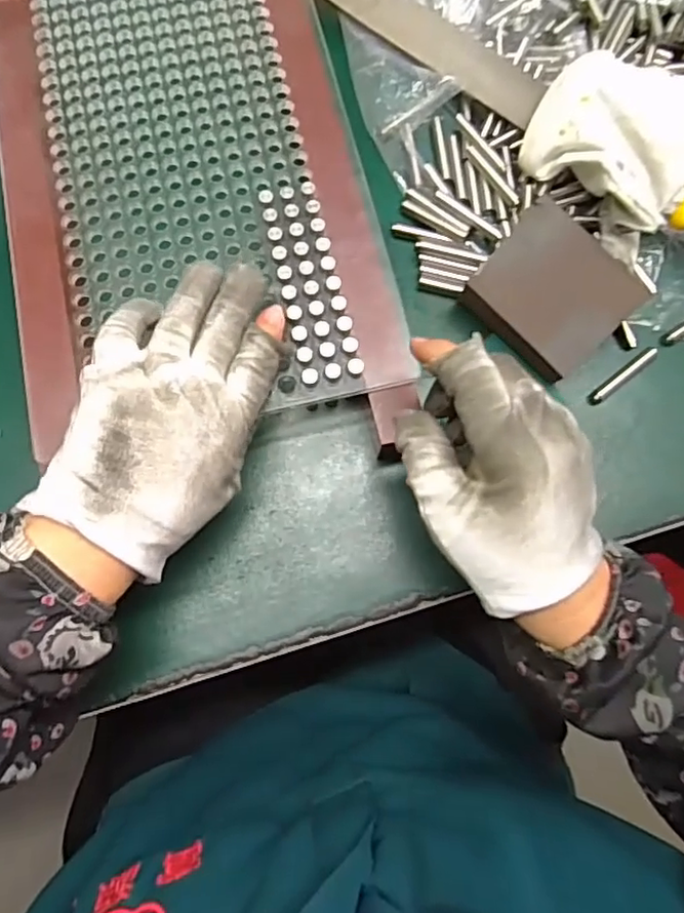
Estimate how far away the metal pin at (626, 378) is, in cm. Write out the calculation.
Opposite edges: (590, 405), (657, 346)
Actual span ≈ 5.2 cm
Apparent span = √((657 - 590)² + (405 - 346)²) = 89 px
Focal length ≈ 620 px
Distance from the camera = focal length · actual span / apparent span = 620 · 5.2 / 89 = 36.2 cm
